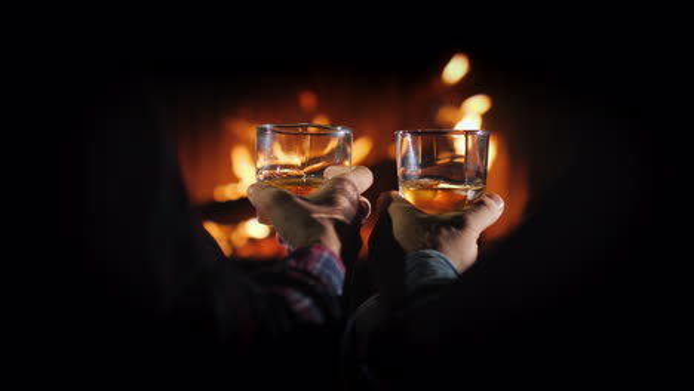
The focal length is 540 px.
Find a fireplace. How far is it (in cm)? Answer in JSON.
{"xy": [335, 102], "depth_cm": 98.3}
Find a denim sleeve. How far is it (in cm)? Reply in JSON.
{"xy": [427, 270], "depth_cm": 56.4}
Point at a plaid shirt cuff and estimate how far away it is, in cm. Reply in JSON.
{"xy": [313, 283], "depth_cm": 51.9}
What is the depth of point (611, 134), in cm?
45.4
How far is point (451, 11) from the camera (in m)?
0.921
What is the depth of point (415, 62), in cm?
96.6
